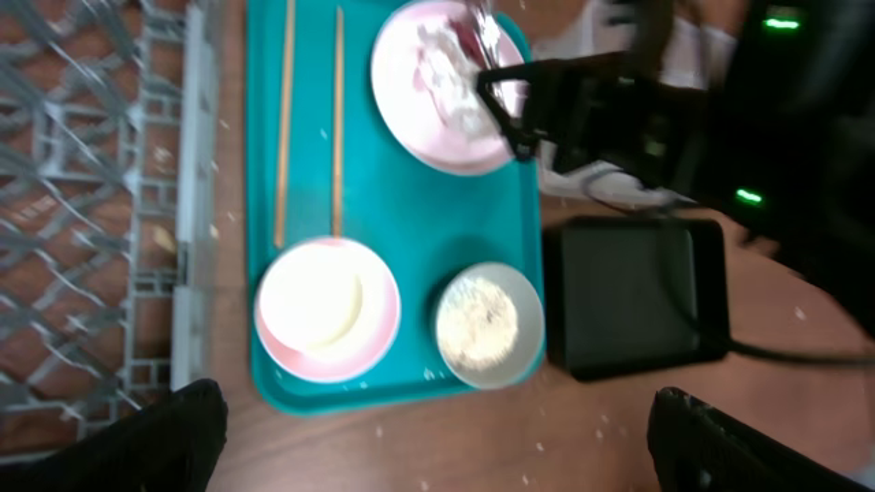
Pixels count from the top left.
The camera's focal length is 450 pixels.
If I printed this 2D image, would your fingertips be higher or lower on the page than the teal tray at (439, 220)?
In the 2D image, the fingertips appear lower than the teal tray at (439, 220).

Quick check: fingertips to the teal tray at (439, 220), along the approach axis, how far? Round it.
Estimated 0.36m.

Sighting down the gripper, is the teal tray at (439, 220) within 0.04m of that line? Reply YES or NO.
NO

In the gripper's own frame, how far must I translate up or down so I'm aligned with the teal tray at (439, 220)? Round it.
Move 0.11m down.

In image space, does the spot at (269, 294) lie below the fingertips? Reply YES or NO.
NO.

